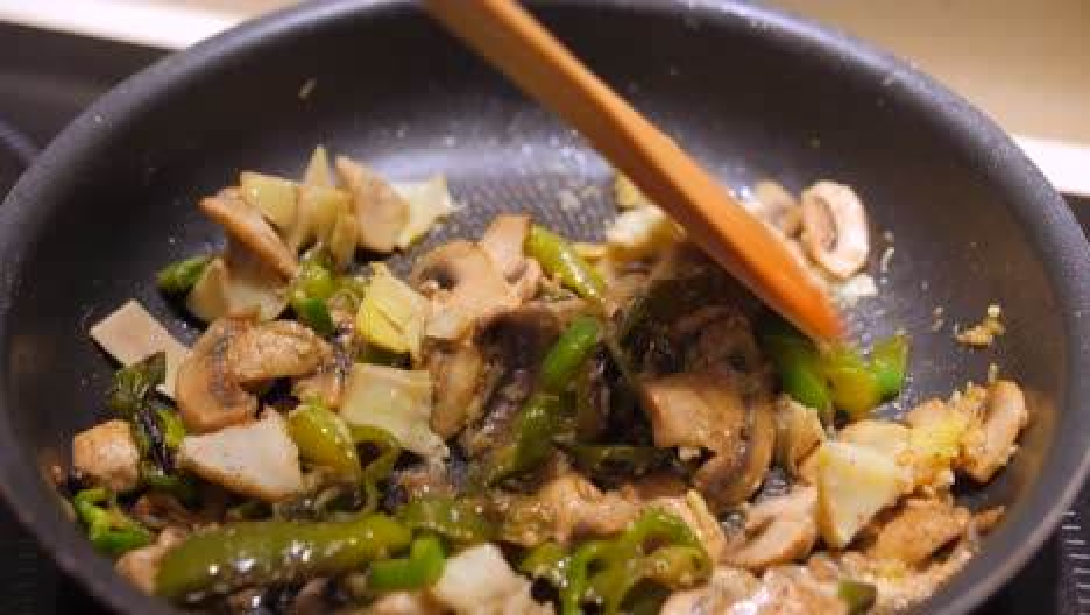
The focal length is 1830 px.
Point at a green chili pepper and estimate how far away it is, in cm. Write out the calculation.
Position in the image: (275, 553)
Edge pixels: (159, 571), (411, 532)
Size in pixels = √((411 - 159)² + (571 - 532)²) = 255 px
Physical size ≈ 5.9 cm
Depth = focal length · physical size / size in pixels = 1830 · 5.9 / 255 = 42.3 cm
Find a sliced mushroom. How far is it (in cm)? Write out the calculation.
Position in the image: (716, 429)
Edge pixels: (667, 376), (762, 481)
Size in pixels = √((762 - 667)² + (481 - 376)²) = 142 px
Physical size ≈ 3.6 cm
Depth = focal length · physical size / size in pixels = 1830 · 3.6 / 142 = 46.4 cm
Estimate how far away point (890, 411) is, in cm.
50.5
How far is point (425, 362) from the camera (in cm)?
49.7
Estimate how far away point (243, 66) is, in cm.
54.0
